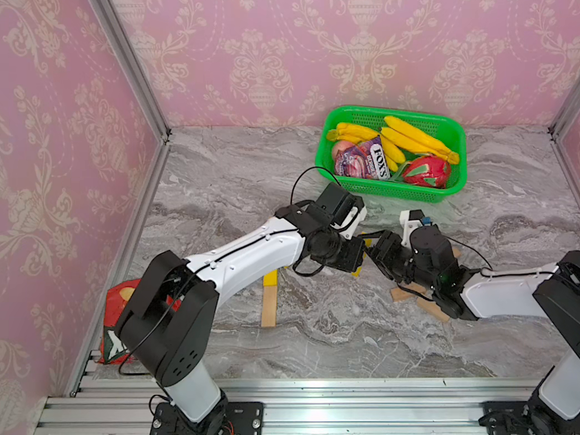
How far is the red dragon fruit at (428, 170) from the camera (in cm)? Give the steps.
Real size ≈ 11.5 cm
Edge pixels: (405, 165), (450, 175)
Size in the image = √((450 − 405)² + (175 − 165)²) = 46 px
Focal length ≈ 410 px
Distance = focal length × real size ÷ size in the image = 410 × 11.5 ÷ 46 = 102.5 cm
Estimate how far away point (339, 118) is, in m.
1.143
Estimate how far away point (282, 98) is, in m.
1.173
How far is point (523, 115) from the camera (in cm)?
123.6
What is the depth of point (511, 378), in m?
0.810
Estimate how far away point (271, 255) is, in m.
0.567
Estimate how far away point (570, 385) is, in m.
0.578
